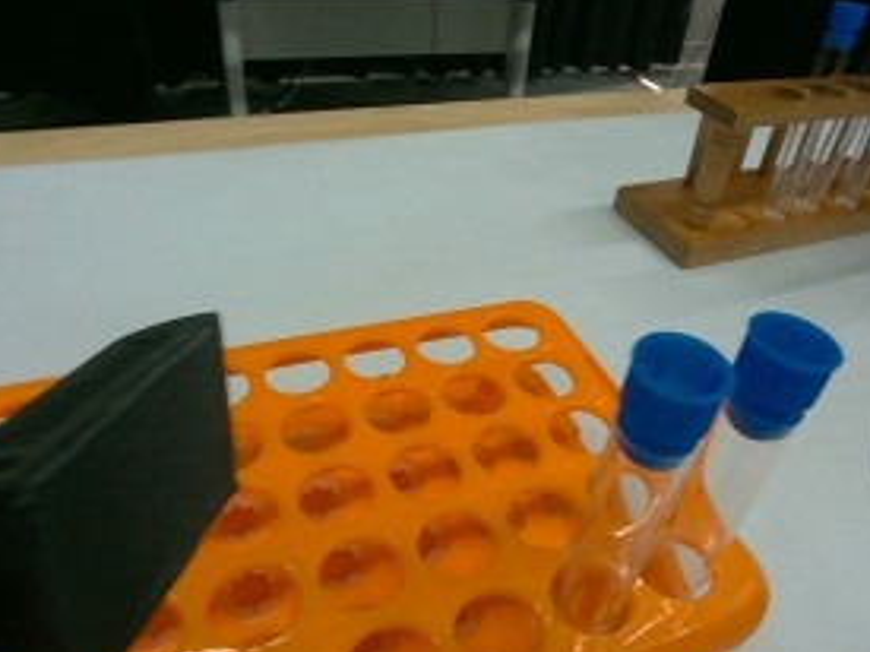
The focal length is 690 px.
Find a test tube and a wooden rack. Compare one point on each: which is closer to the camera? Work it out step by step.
Test tube: at (678, 384), depth ≈ 11.0 cm
Wooden rack: at (700, 216), depth ≈ 35.7 cm
Comparison: 11.0 < 35.7
Answer: test tube
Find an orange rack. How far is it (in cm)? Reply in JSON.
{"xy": [422, 428], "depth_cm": 18.4}
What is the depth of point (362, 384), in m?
0.194
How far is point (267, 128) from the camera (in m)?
0.490
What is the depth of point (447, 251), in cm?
34.7
